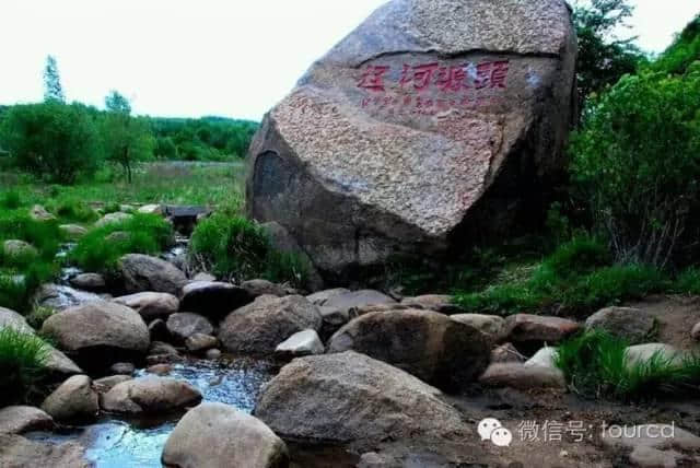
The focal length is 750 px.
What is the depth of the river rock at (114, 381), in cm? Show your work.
Endpoints: (94, 388), (131, 376)
Real span ≈ 28.9 cm
Apparent span = √((131 − 94)² + (388 − 376)²) = 39 px
Distance from the camera = focal length × real span / apparent span = 750 × 28.9 / 39 = 555.8 cm
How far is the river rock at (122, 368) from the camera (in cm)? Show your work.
Endpoints: (110, 367), (135, 369)
Real span ≈ 20.1 cm
Apparent span = √((135 − 110)² + (369 − 367)²) = 25 px
Distance from the camera = focal length × real span / apparent span = 750 × 20.1 / 25 = 603.0 cm
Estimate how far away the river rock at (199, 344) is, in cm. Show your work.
Endpoints: (184, 342), (218, 342)
Real span ≈ 30.8 cm
Apparent span = 218 − 184 = 34 px
Distance from the camera = focal length × real span / apparent span = 750 × 30.8 / 34 = 679.4 cm
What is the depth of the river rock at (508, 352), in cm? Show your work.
Endpoints: (490, 358), (526, 357)
Real span ≈ 28.2 cm
Apparent span = √((526 − 490)² + (358 − 357)²) = 36 px
Distance from the camera = focal length × real span / apparent span = 750 × 28.2 / 36 = 587.5 cm
